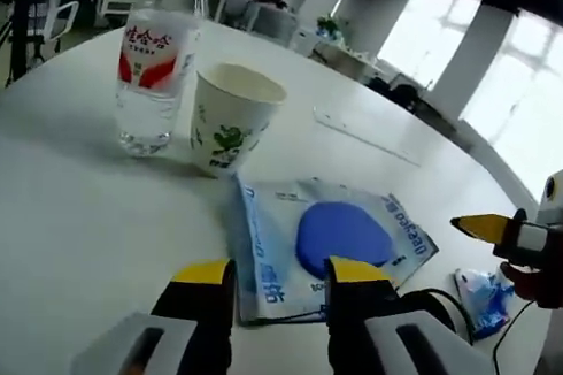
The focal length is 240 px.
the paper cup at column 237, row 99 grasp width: 5.6 centimeters
